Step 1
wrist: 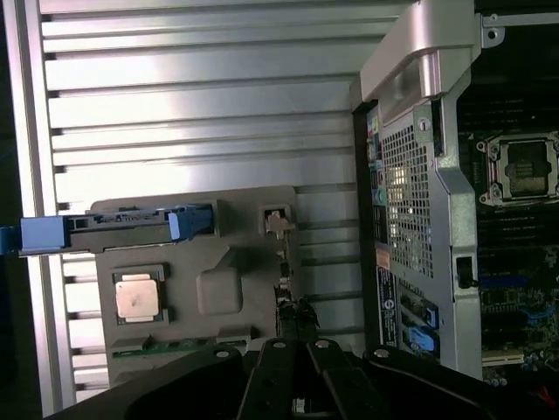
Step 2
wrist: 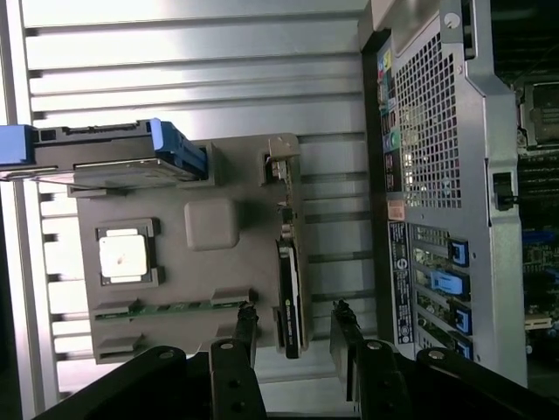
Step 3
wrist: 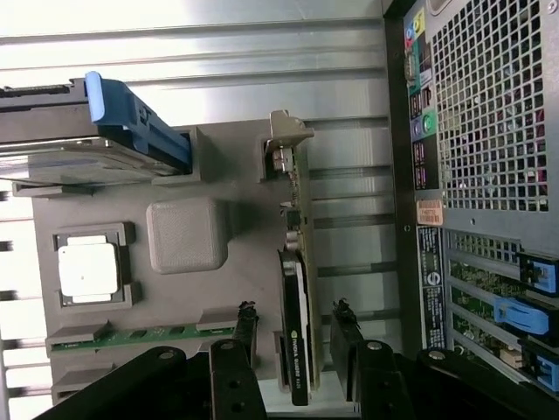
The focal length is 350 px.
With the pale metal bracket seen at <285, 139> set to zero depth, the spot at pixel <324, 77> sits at 118 mm.
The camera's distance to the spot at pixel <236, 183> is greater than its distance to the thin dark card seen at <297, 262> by 69 mm.
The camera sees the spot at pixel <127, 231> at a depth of 259 mm.
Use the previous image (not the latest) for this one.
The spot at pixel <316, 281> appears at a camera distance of 345 mm.
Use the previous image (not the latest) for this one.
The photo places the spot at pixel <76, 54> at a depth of 332 mm.
